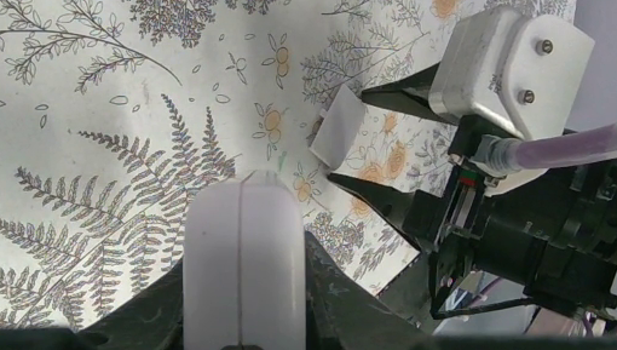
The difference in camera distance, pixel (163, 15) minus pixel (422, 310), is -320 millimetres.
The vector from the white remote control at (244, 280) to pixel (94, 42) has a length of 171 millimetres.
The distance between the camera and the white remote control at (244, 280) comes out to 66 millimetres.
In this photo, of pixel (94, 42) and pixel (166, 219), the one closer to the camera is pixel (94, 42).
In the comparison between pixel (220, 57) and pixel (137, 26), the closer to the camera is pixel (137, 26).
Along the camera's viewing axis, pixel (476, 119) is 198 millimetres out.
